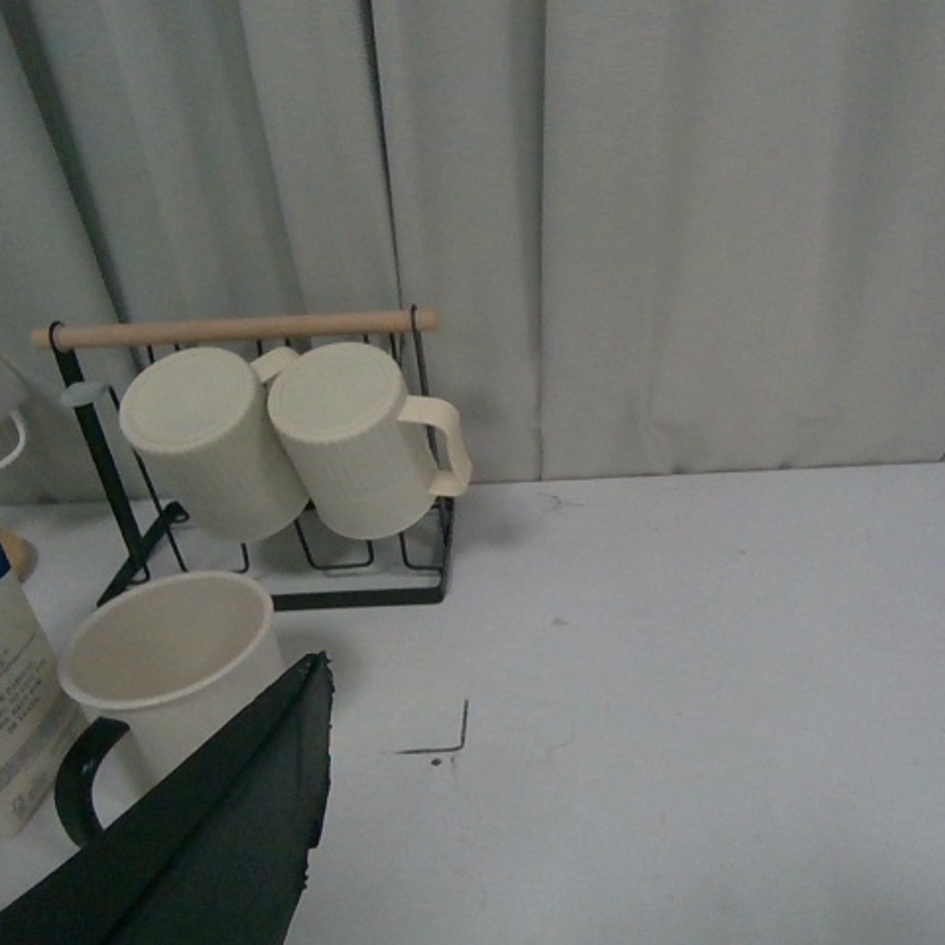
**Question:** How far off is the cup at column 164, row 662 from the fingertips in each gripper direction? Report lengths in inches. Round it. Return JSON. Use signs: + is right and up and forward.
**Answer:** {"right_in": -8, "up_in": -8, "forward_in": 9}

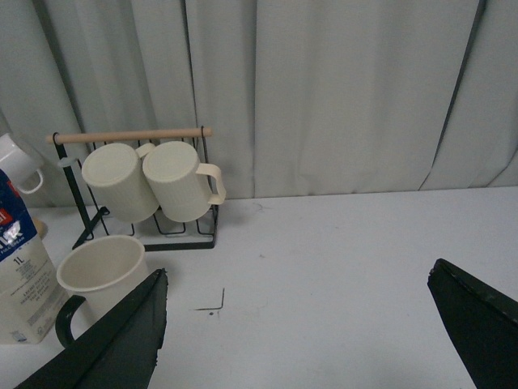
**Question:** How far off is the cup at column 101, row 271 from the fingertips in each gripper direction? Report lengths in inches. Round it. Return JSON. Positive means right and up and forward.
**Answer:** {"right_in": -8, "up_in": -9, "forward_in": 9}

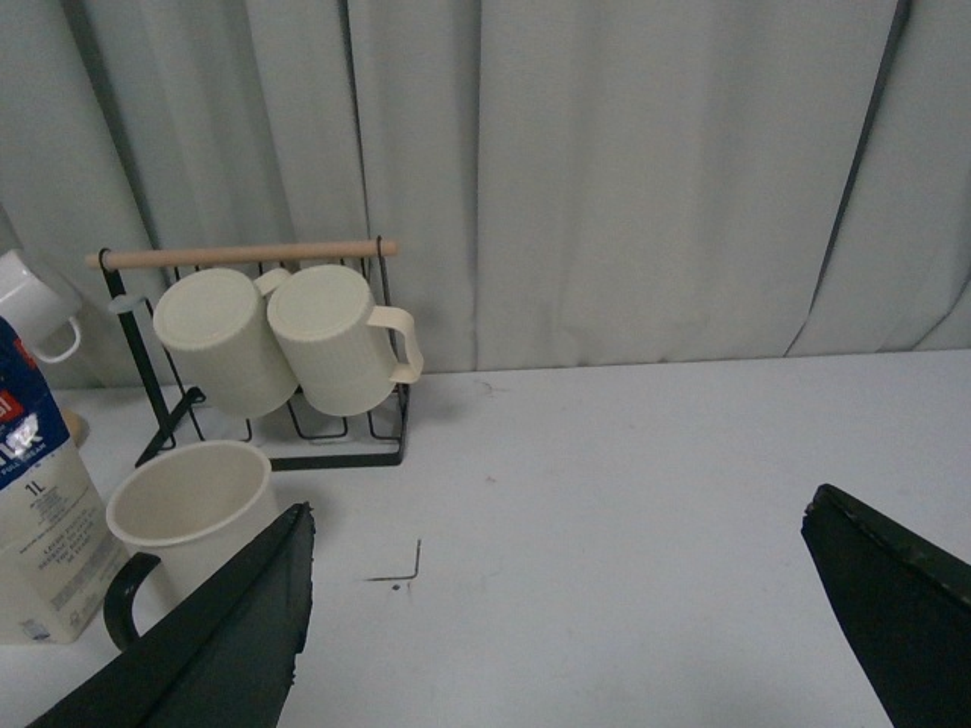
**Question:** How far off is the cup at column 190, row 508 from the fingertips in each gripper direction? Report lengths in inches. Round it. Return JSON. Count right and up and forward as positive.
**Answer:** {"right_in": -8, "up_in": -9, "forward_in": 9}

